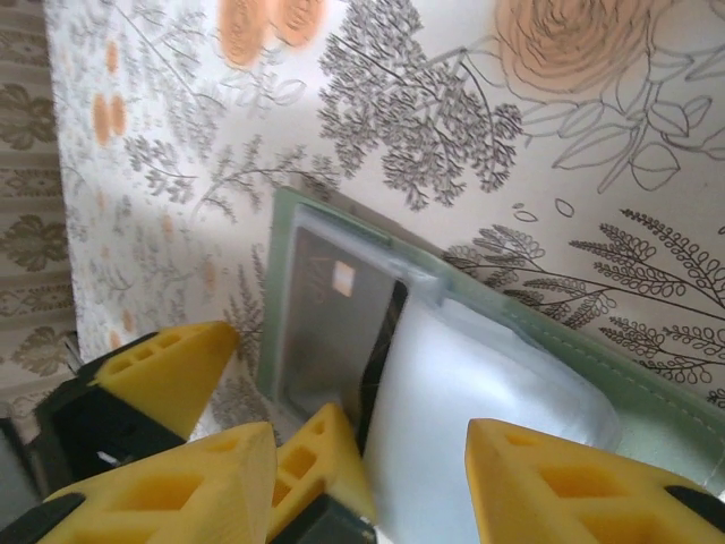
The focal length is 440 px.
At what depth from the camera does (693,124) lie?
8.9 cm

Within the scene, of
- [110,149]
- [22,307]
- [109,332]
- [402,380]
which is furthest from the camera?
[22,307]

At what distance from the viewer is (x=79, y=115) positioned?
385 millimetres

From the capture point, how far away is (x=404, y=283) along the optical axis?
0.135 m

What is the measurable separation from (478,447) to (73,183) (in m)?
0.482

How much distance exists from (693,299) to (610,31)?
0.061 metres

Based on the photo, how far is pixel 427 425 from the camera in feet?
0.411

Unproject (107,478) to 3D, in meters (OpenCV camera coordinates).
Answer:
(-0.040, 0.032, 0.068)

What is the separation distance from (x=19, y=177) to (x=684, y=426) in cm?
62.4

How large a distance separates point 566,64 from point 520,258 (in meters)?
0.049

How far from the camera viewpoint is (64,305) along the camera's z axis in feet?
1.837

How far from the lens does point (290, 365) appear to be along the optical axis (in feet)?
0.635

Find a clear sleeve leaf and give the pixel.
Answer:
[476,397]

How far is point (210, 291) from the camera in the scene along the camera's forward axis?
0.253 m

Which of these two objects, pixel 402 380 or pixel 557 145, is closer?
pixel 557 145

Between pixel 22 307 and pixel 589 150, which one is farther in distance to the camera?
pixel 22 307

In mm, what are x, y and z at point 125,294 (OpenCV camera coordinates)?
(-200, 19, 364)

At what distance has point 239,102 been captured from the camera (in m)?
0.204
